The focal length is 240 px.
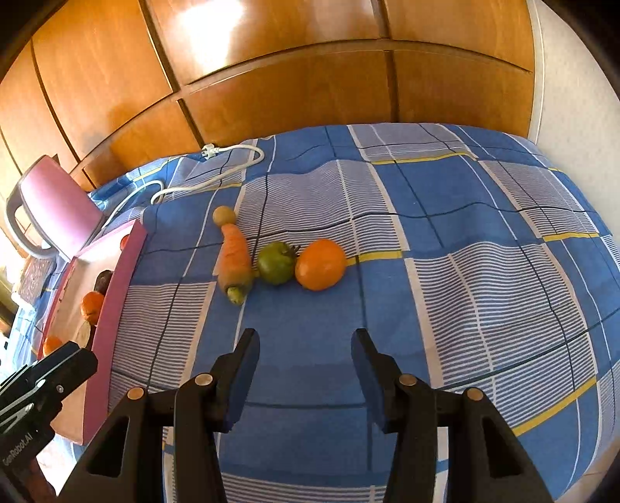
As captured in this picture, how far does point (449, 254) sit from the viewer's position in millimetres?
168

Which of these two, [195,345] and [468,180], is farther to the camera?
[468,180]

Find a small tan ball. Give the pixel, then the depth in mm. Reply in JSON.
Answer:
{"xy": [223, 214], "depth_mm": 243}

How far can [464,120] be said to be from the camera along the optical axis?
0.335 metres

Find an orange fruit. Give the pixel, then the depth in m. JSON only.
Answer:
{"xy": [321, 264], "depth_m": 0.165}

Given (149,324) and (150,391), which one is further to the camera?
(149,324)

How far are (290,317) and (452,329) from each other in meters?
0.113

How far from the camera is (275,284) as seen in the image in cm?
18.0

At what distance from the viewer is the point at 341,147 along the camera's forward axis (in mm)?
303

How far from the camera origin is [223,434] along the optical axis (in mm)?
120

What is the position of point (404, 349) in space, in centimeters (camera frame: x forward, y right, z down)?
(13.3, 6.3, 5.0)

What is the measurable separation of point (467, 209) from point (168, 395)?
0.265 m

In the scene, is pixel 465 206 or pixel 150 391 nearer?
pixel 150 391

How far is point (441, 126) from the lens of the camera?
0.312m

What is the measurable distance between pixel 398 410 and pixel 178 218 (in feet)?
1.040

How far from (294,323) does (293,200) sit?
14.1 cm

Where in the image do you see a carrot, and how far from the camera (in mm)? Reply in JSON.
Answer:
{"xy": [233, 258], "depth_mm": 183}

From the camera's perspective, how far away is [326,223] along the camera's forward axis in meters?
0.219

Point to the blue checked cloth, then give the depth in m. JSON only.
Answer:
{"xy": [445, 240], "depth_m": 0.178}

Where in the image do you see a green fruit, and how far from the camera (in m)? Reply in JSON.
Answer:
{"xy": [275, 262], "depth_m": 0.172}

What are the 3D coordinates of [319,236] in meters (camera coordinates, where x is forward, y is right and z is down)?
(0.212, 0.014, -0.030)

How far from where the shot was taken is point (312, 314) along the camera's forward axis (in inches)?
6.54
